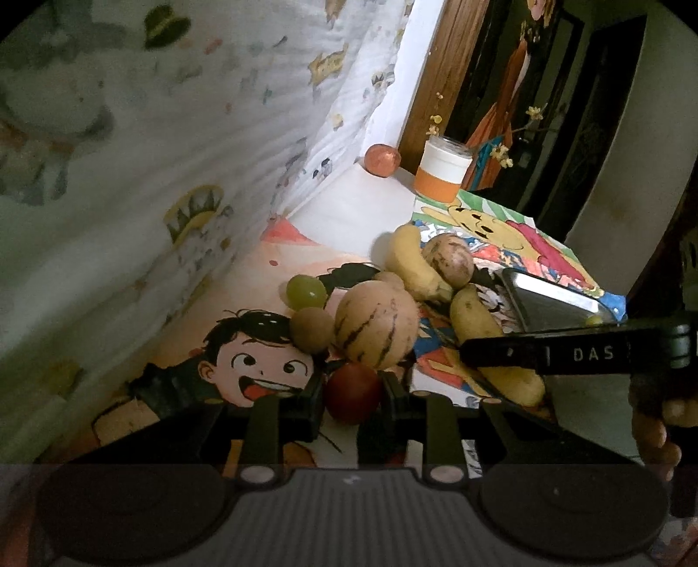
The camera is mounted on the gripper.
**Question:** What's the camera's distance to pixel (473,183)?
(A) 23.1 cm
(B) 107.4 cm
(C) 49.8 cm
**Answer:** B

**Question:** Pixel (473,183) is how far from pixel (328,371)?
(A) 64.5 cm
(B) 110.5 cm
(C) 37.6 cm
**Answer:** B

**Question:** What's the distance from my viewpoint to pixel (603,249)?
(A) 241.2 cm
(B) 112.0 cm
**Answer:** B

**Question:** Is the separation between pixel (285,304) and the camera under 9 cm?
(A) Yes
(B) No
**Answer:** B

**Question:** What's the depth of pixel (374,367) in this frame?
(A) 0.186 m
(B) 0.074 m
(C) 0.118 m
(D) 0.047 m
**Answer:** A

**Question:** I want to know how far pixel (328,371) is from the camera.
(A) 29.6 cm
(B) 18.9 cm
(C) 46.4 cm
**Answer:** B

